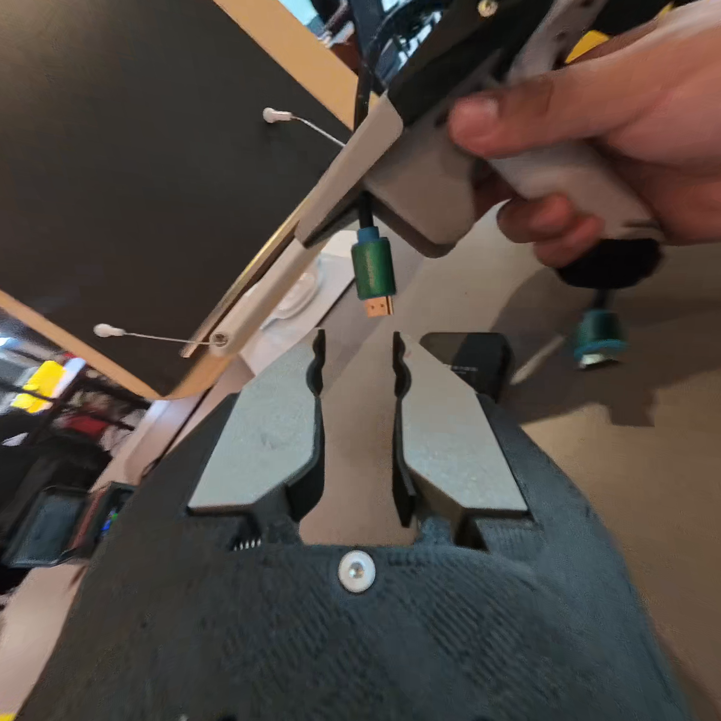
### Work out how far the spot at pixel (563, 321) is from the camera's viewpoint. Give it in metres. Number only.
0.18

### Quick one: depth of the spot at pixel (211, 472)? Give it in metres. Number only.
0.07

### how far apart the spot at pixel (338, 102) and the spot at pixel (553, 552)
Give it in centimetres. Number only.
35

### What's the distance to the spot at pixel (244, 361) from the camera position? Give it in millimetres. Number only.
414

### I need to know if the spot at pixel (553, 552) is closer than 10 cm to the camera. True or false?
true

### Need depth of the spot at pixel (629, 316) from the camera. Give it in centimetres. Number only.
16

